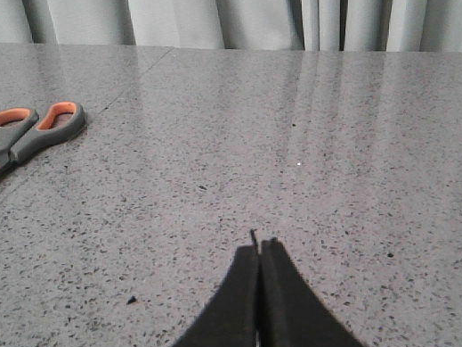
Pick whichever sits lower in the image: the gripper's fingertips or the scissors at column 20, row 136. the gripper's fingertips
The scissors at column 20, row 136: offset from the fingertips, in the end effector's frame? 187 mm to the left, 35 mm down and 234 mm forward
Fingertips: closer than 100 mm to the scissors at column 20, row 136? no
